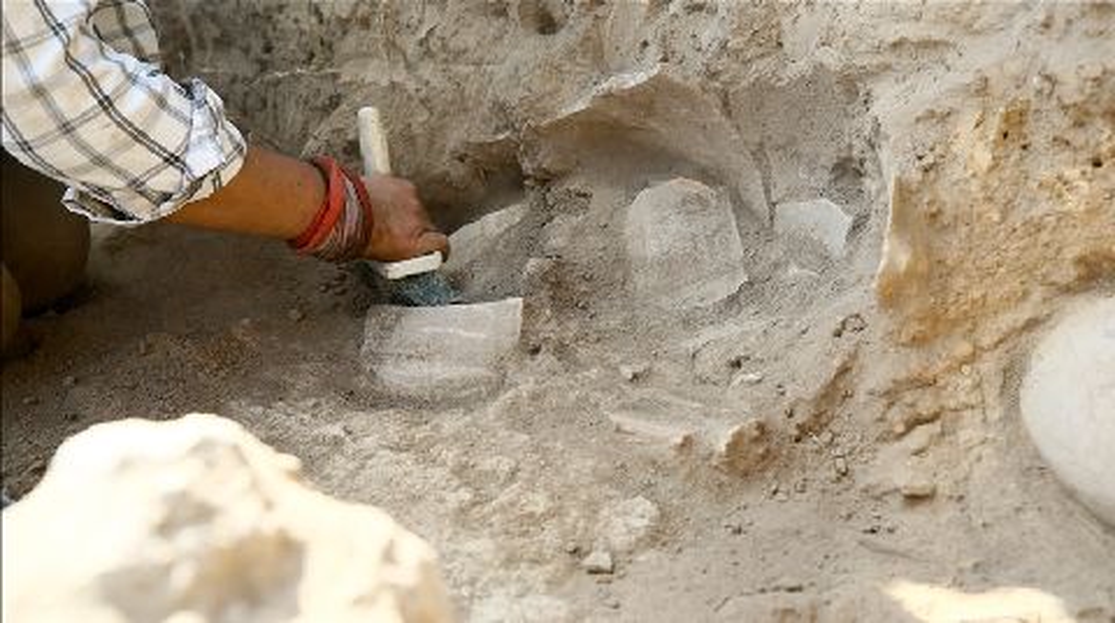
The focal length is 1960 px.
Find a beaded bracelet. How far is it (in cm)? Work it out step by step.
Pixel: (337, 217)
Endpoints: (331, 261), (344, 168)
Size in the image = √((344 - 331)² + (261 - 168)²) = 94 px
Physical size ≈ 7.2 cm
Depth = focal length · physical size / size in the image = 1960 · 7.2 / 94 = 150.1 cm
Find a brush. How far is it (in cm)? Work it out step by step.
Pixel: (405, 273)
Endpoints: (361, 110), (421, 305)
Size in the image = √((421 - 361)² + (305 - 110)²) = 204 px
Physical size ≈ 16.1 cm
Depth = focal length · physical size / size in the image = 1960 · 16.1 / 204 = 154.7 cm
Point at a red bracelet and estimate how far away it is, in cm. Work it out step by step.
Pixel: (326, 208)
Endpoints: (307, 252), (337, 163)
Size in the image = √((337 - 307)² + (252 - 163)²) = 94 px
Physical size ≈ 7.2 cm
Depth = focal length · physical size / size in the image = 1960 · 7.2 / 94 = 150.1 cm
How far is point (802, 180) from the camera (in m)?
1.427
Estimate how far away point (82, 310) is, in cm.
158.7
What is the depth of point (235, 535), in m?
1.040
